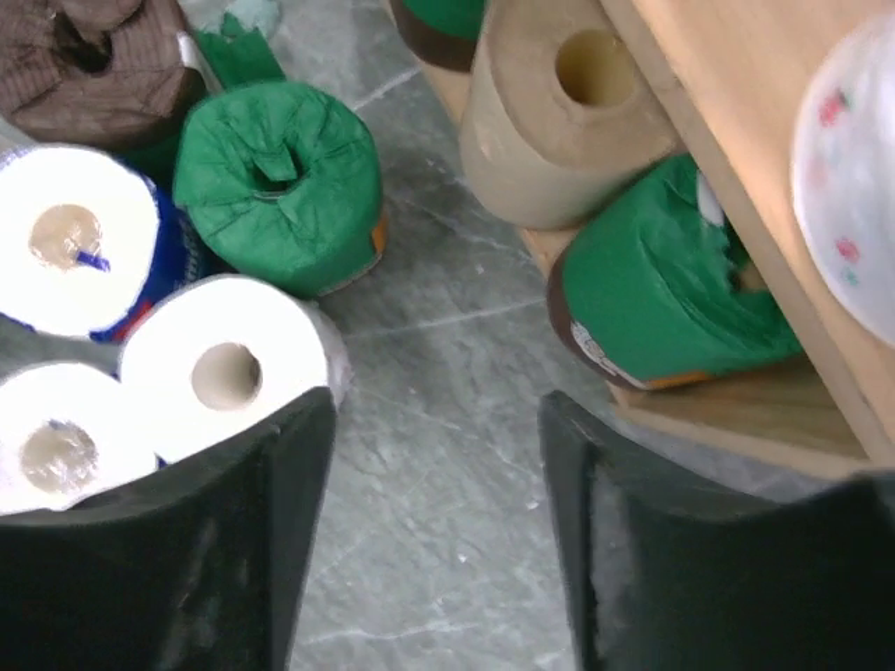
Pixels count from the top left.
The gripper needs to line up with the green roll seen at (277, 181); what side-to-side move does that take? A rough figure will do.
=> Left by 4 inches.
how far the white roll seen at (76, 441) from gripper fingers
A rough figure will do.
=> 11 inches.
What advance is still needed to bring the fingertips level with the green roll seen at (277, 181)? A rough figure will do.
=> 7 inches.
